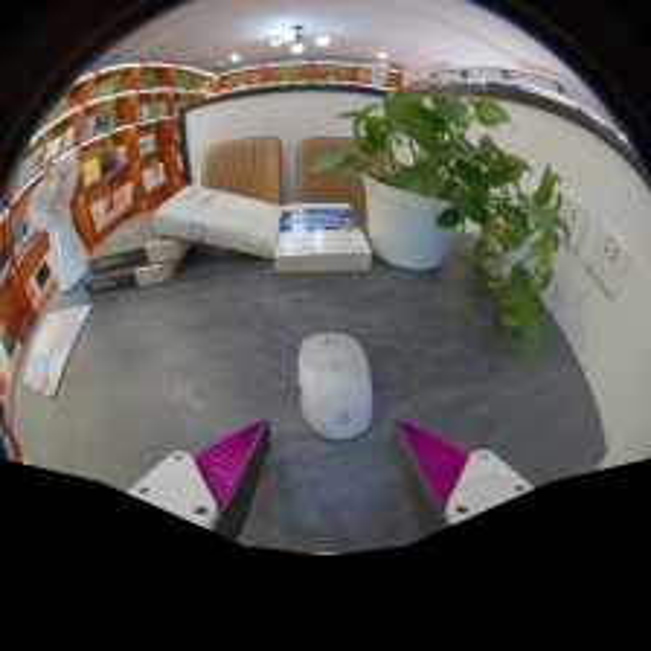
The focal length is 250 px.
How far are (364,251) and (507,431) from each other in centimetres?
30.0

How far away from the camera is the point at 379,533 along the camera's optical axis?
143mm

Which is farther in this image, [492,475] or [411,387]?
[411,387]

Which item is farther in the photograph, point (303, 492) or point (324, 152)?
point (324, 152)

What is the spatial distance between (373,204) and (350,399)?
28.2cm

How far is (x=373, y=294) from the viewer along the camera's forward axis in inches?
13.16

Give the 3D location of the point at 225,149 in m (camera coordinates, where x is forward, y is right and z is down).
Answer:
(0.931, -0.485, -0.842)

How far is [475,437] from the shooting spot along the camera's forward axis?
0.197 meters

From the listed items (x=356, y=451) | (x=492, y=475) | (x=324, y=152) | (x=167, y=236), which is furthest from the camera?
(x=324, y=152)

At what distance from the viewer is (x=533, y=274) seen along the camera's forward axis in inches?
11.11

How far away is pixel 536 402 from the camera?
0.708ft

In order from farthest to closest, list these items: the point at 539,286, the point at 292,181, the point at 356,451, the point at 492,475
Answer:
the point at 292,181 > the point at 539,286 > the point at 356,451 > the point at 492,475

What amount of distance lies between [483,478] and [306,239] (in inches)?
14.54

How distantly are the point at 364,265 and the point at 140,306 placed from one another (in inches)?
13.72

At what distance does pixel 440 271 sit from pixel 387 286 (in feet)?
0.368

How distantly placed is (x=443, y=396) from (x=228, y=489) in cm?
21.8

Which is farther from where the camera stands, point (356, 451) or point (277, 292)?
point (277, 292)

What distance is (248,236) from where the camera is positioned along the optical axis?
1.158ft

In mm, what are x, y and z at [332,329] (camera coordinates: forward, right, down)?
(290, 8, 6)

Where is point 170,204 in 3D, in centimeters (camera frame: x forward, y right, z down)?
(32.1, -25.4, -19.5)

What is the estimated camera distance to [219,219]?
344 mm

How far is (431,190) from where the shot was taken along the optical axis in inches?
8.59

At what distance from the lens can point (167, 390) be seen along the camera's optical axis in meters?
0.223
